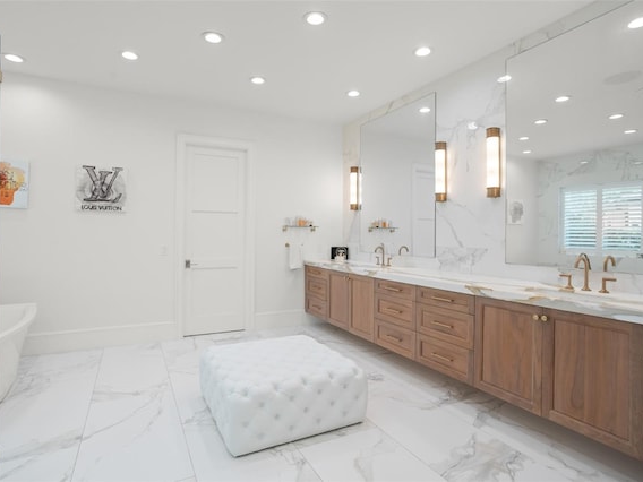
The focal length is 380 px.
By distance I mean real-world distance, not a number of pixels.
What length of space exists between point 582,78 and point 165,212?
13.1 feet

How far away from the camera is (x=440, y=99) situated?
369 centimetres

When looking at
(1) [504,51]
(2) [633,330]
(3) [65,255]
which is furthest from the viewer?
(3) [65,255]

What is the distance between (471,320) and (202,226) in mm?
3189

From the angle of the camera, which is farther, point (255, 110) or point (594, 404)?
point (255, 110)

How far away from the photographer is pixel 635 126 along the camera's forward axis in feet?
7.61

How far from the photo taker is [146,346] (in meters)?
4.04

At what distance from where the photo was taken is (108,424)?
240 cm

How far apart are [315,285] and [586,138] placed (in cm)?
320

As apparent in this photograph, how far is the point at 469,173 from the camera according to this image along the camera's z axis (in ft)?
11.2

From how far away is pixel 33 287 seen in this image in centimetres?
369

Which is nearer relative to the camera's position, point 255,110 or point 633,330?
point 633,330

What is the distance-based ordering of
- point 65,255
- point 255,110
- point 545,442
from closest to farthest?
point 545,442 → point 65,255 → point 255,110

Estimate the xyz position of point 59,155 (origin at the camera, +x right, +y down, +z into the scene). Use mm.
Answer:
(-2690, -876, 3790)

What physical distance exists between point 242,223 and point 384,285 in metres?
2.08

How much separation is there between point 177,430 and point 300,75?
3196 mm

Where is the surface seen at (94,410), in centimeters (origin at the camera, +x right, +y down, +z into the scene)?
(-159, 118, 259)

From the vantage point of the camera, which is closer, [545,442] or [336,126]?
[545,442]

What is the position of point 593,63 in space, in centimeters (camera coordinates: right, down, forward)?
(178, -116, 251)

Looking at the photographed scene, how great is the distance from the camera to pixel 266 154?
15.8 ft

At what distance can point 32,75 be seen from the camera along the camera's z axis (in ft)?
12.0

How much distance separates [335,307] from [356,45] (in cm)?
272

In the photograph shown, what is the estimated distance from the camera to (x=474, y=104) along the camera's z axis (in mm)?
3337
